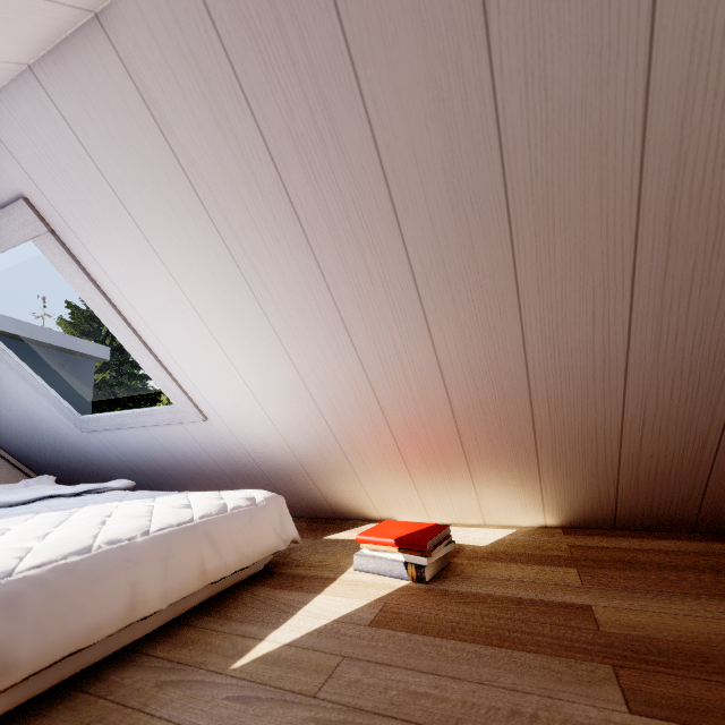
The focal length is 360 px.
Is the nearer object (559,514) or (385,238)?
(385,238)

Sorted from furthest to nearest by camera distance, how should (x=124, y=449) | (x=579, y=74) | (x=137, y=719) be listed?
1. (x=124, y=449)
2. (x=579, y=74)
3. (x=137, y=719)

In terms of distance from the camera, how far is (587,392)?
1.02m

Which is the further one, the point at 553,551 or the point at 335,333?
the point at 553,551

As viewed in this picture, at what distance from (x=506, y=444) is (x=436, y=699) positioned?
791 mm

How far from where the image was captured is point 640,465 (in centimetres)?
115

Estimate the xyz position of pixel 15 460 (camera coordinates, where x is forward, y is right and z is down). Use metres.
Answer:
(2.30, -2.21, 0.62)

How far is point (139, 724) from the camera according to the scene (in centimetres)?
56

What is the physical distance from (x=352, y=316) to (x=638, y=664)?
92cm

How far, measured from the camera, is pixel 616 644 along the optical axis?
688 mm

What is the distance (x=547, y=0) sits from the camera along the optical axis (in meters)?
0.58

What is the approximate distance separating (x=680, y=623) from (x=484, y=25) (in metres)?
1.19

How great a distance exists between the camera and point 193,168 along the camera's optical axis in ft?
2.87

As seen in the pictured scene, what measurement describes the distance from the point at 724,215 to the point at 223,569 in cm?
138

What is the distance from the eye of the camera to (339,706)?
573mm

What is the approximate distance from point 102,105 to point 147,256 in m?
0.37

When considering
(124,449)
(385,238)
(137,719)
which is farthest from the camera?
(124,449)

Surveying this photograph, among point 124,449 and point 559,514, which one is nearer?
point 559,514

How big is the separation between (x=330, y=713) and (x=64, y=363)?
304 centimetres

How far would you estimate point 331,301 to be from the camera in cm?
103

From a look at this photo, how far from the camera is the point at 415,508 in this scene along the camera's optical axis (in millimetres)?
1604

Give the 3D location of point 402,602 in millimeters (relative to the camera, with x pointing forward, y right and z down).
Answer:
(908, 101, 600)

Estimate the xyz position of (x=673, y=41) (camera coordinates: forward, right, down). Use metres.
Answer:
(0.57, 0.49, -0.51)
